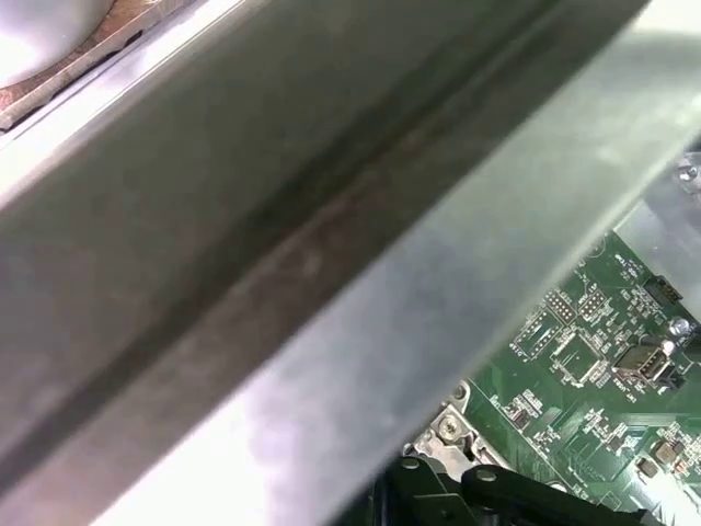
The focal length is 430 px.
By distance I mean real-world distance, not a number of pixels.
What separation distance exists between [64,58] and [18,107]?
29mm

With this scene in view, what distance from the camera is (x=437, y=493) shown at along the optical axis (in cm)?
13.6

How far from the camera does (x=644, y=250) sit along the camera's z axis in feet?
0.654

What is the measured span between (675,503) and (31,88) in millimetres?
318

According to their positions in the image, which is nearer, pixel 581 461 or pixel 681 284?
pixel 581 461

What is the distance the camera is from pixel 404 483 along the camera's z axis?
0.143 metres

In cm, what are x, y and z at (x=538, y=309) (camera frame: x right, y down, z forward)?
(7.7, 1.7, 17.7)

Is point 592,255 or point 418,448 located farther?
point 592,255

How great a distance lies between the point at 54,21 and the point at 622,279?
0.258 m

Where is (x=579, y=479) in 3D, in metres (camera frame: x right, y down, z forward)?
(0.092, 0.084, 0.171)

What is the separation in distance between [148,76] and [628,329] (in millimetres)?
237

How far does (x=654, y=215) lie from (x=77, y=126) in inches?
10.49

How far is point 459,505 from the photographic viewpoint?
12.9 cm

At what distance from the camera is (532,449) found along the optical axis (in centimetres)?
17.1

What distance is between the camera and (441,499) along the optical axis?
5.22 inches

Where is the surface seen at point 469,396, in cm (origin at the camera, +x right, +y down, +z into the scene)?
(4.7, 5.0, 17.1)

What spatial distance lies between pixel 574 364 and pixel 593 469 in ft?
0.138

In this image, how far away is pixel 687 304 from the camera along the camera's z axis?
0.197m

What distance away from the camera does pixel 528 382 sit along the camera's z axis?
0.174 metres

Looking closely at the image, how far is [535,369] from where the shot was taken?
17.4 cm

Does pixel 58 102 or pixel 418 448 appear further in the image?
pixel 58 102
